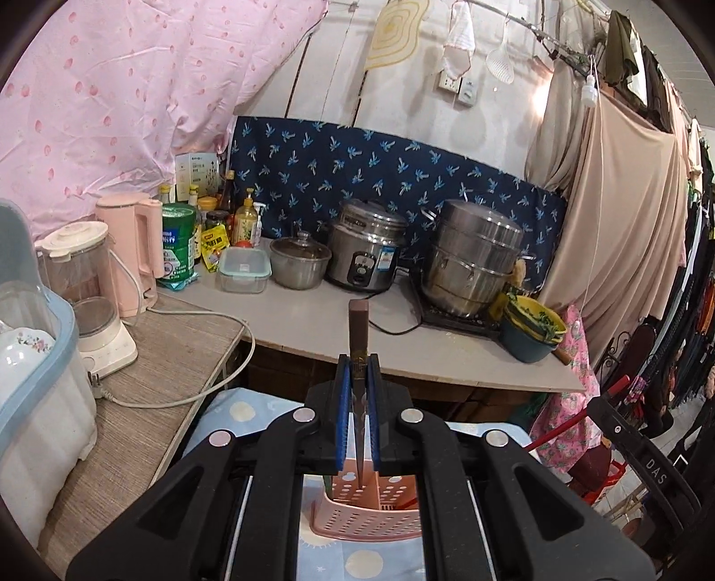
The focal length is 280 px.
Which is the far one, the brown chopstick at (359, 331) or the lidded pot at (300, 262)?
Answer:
the lidded pot
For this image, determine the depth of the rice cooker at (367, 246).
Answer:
about 79.1 cm
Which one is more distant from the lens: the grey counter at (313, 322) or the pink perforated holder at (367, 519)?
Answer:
the grey counter
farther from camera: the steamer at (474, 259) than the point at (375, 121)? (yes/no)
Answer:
no
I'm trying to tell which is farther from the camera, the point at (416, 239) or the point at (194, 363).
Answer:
the point at (416, 239)
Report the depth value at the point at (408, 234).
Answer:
about 106.7 cm
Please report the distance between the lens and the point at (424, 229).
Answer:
about 105.4 cm
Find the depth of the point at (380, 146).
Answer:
about 90.9 cm
